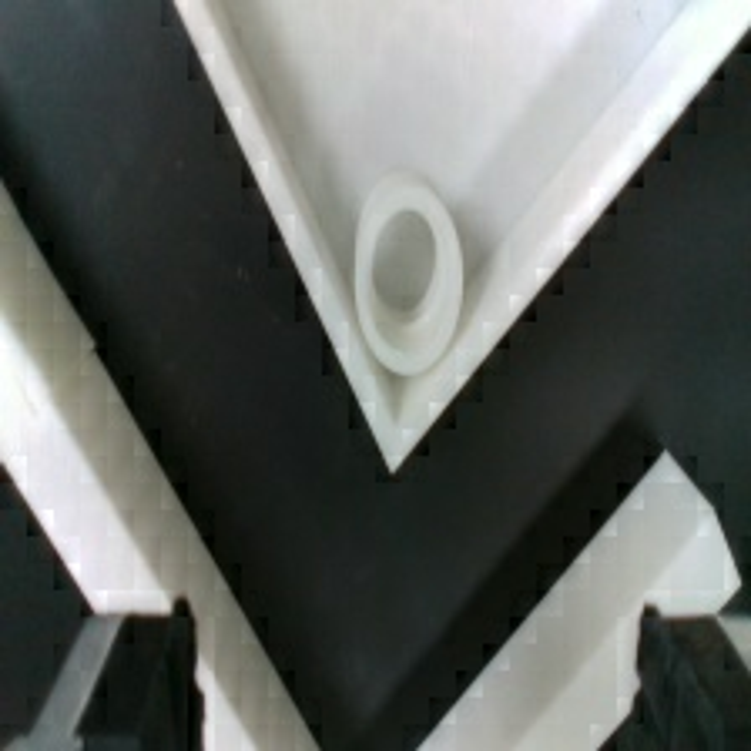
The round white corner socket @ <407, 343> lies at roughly 16.5 cm from the camera.
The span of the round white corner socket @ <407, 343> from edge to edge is 3.1 cm.
